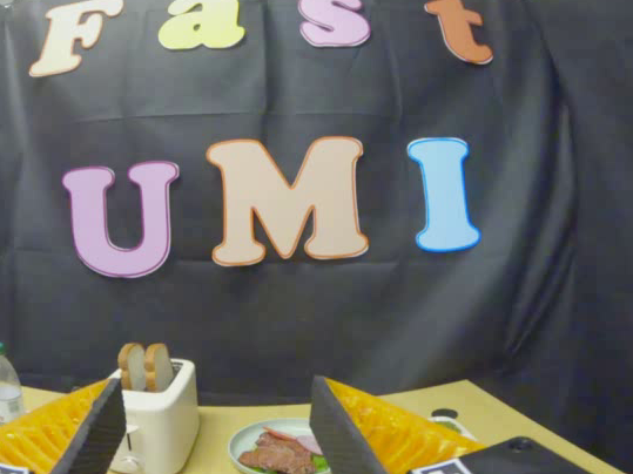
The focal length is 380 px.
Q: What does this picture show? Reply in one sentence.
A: A gripper with orange fingers reaches over a table holding a toaster with bread and a plate of food, in front of a dark backdrop with colourful letters.
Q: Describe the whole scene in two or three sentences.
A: A dark cloth hangs behind a pale yellow table, with large colourful letters on it spelling "Fast UMI". On the table are a white toaster with two slices of bread sticking out and a plate of what looks like meat. The orange and black fingers of a gripper come in from the bottom of the view.
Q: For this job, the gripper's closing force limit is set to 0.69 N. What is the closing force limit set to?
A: 0.69 N
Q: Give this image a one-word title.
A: Breakfast
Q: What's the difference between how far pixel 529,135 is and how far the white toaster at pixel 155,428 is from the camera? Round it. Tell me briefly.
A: The range offset of pixel 529,135 beyond the white toaster at pixel 155,428 is 49 cm.
